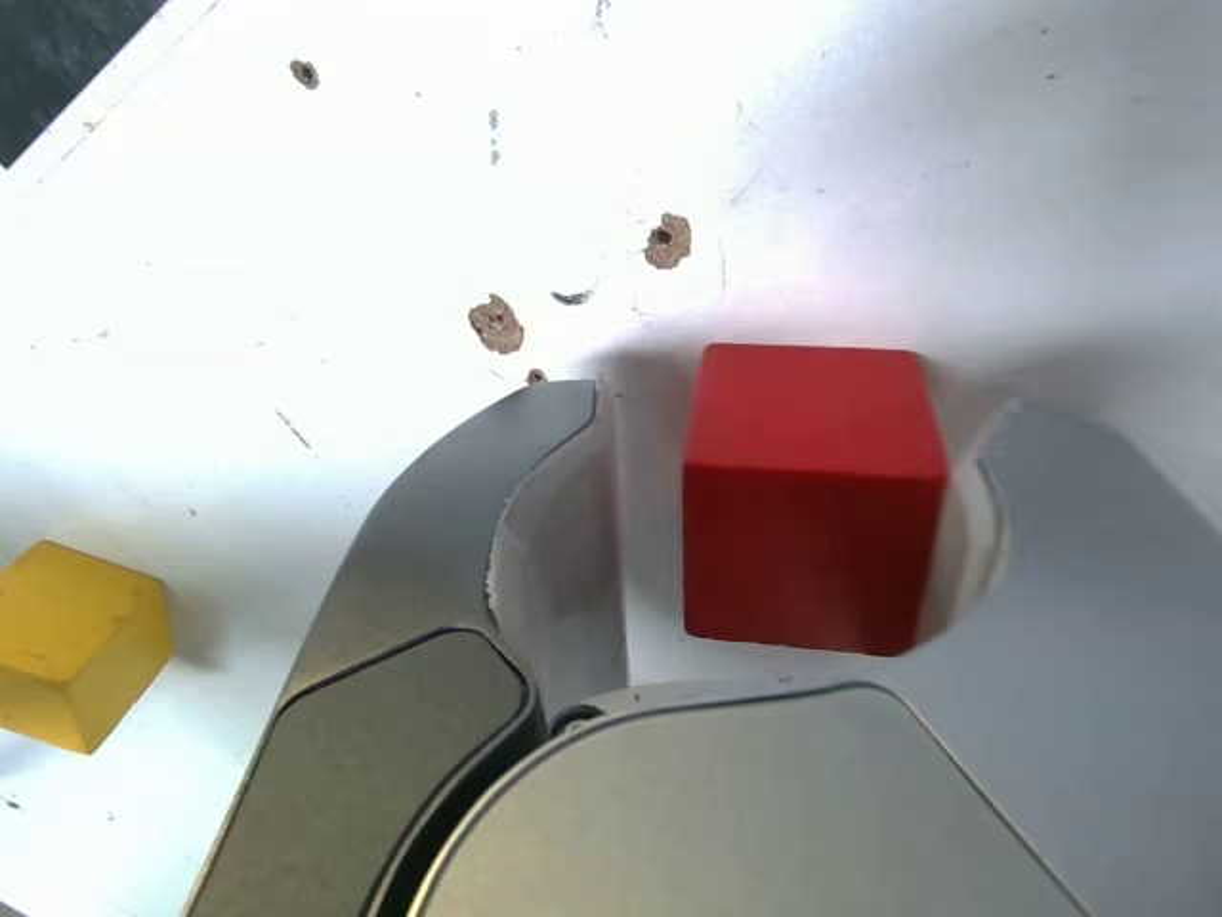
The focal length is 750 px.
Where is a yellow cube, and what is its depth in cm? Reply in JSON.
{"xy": [77, 642], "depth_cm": 20.7}
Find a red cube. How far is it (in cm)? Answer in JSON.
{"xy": [812, 488], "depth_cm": 10.6}
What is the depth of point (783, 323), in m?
0.139
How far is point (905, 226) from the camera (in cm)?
12.5
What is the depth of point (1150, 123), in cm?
10.9
